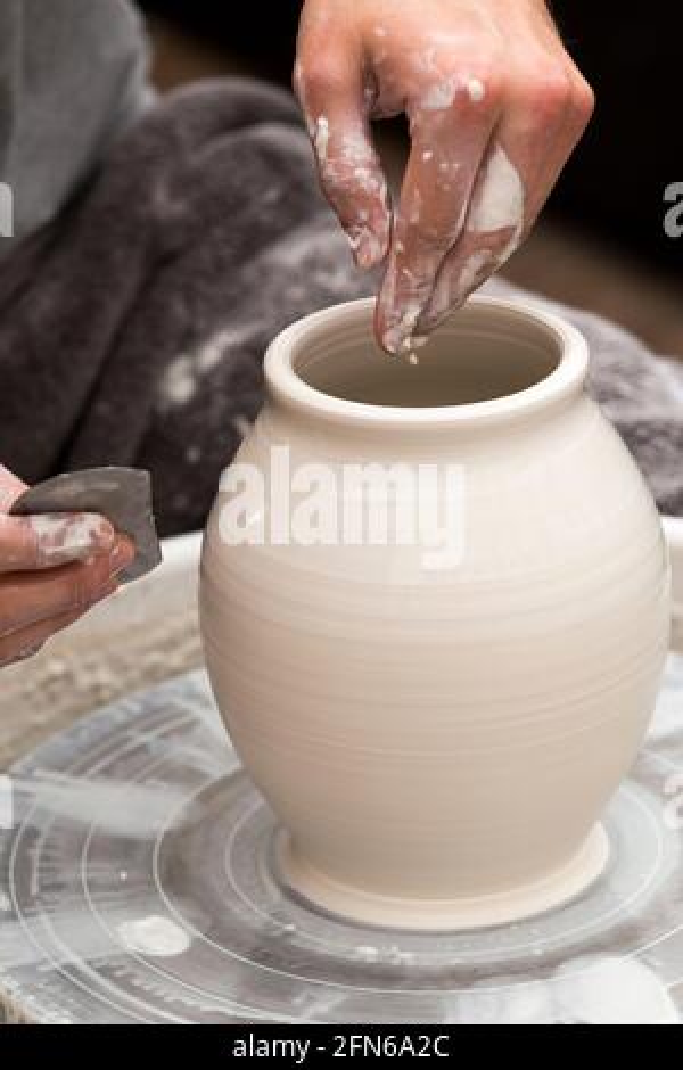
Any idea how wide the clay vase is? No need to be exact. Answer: 0.14 m
